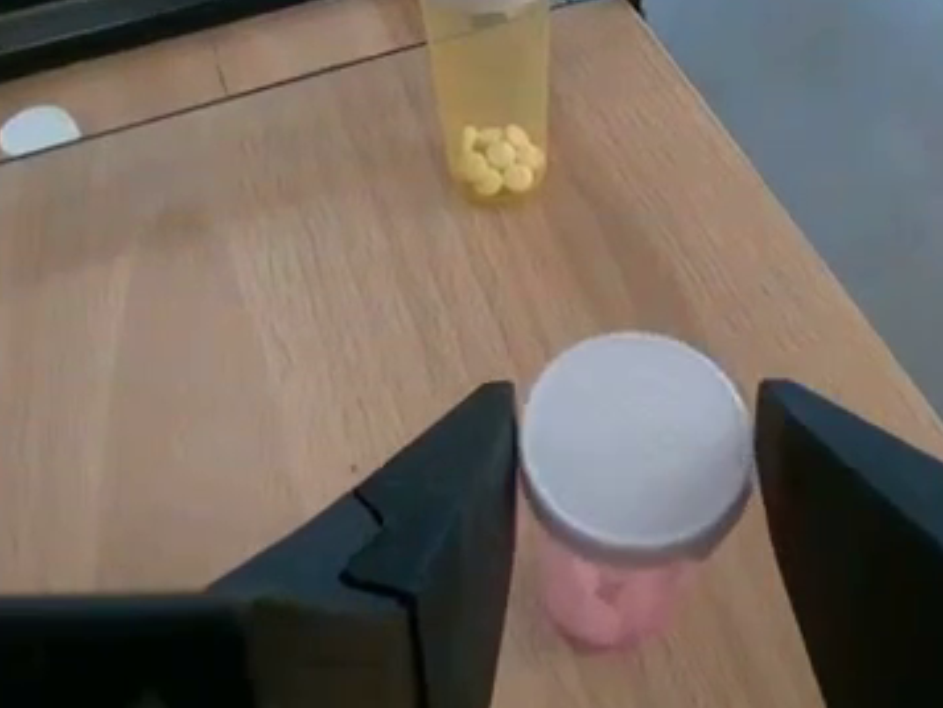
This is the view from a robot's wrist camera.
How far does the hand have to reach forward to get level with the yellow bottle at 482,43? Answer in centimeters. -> 6.8 cm more.
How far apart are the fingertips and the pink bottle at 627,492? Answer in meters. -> 0.018 m away.
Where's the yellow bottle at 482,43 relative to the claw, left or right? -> Left, as far as I can tell.
